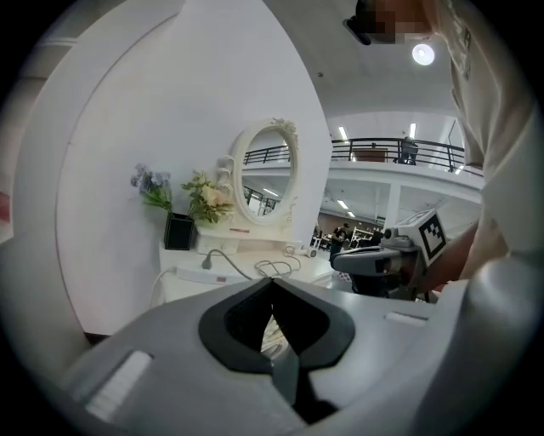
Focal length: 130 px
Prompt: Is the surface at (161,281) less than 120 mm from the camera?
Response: Nope

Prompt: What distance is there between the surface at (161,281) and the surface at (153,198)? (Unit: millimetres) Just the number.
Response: 277

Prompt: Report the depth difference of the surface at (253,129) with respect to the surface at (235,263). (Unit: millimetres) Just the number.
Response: 138

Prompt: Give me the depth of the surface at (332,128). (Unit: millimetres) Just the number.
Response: 4037

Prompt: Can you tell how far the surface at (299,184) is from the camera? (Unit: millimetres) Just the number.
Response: 1026

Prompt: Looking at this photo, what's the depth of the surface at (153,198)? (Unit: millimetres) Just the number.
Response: 345

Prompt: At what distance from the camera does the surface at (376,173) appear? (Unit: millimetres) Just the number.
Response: 2789

